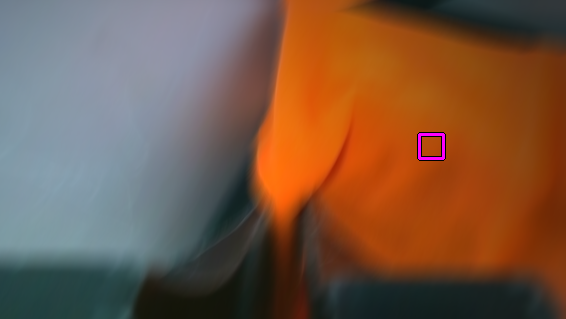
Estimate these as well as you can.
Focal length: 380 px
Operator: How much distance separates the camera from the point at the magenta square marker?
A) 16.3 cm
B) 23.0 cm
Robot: A
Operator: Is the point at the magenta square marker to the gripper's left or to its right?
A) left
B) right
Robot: B
